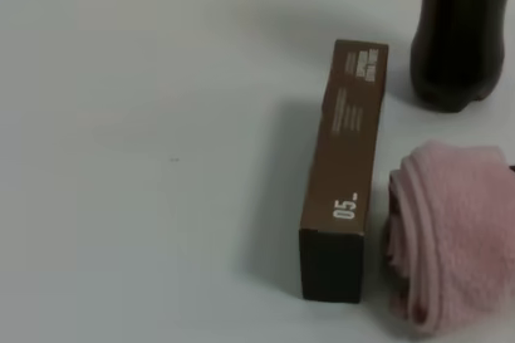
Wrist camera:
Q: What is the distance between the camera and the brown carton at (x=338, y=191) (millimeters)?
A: Looks like 389 millimeters.
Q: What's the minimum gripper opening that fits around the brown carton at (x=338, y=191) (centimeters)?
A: I'd say 3 centimeters.
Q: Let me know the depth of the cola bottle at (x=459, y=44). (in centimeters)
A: About 47 centimeters.
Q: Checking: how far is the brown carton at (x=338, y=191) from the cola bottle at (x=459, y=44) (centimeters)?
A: They're about 15 centimeters apart.
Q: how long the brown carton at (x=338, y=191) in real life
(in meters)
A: 0.16 meters, roughly.
